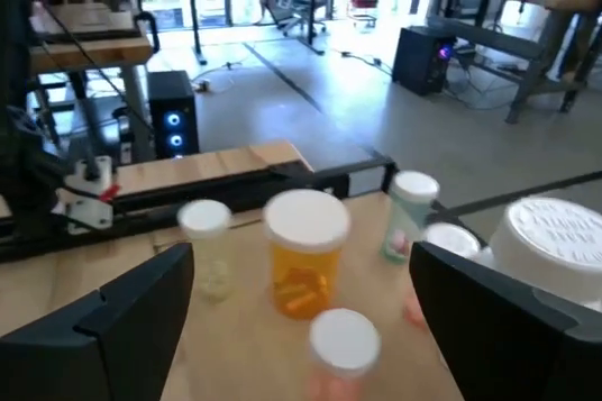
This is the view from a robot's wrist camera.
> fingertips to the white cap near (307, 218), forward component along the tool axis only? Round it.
Approx. 8 cm.
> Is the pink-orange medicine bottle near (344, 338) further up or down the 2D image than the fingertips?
In the 2D image, the pink-orange medicine bottle near (344, 338) appears further down.
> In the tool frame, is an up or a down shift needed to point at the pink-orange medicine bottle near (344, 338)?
Move down.
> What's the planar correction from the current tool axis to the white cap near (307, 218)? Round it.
The gripper should go 1 cm to the right and 2 cm down.
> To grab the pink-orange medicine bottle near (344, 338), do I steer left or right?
Going by the photo, right.
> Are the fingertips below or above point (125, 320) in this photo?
The fingertips appear above point (125, 320) in the photo.
